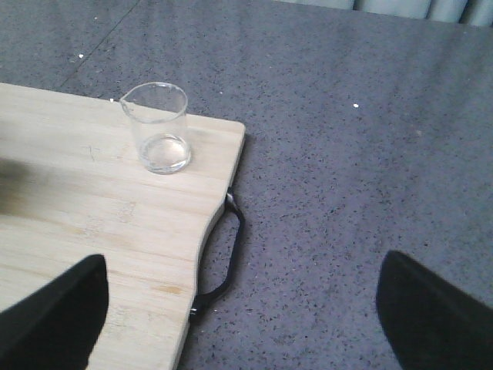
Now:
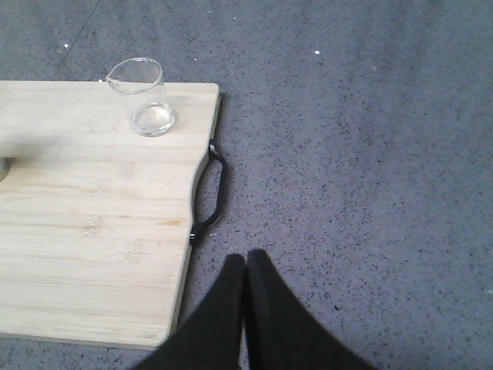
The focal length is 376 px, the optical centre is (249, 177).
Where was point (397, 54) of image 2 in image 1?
[444, 121]
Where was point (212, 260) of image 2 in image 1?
[214, 347]
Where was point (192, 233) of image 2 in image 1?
[193, 307]
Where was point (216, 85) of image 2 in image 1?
[242, 125]
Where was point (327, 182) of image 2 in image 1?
[363, 261]
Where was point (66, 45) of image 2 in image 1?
[81, 56]
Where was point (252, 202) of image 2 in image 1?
[270, 273]
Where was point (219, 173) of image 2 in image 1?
[233, 229]
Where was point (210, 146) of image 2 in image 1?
[228, 195]
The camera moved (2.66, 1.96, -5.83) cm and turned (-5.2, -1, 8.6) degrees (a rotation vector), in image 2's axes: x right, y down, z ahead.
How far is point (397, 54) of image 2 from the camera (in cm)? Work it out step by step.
Same point in image 1: (444, 121)
Lens distortion: small
Corrected for the turn = (444, 121) rotated by (5.2, 1, -8.6) degrees = (443, 55)
Shift in x = 443 - 397 = 46 px
Pixels from centre = 443 - 249 = 194 px
Depth = (focal length * move right - pixels from centre * move ahead) / shift = (376 * 2.66 - 194 * (-5.83)) / 46 = (1000.16 - (-1131.02)) / 46 = 2131.18 / 46 = 46.3 cm
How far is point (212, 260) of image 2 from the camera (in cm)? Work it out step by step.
Same point in image 1: (214, 347)
Lens distortion: small
Corrected for the turn = (214, 347) rotated by (5.2, 1, -8.6) degrees = (244, 310)
Shift in y = 310 - 260 = 50 px
Pixels from centre = 310 - 177 = 133 px
Depth = (focal length * move down - pixels from centre * move ahead) / shift = (376 * 1.96 - 133 * (-5.83)) / 50 = (736.96 - (-775.39)) / 50 = 1512.35 / 50 = 30.2 cm
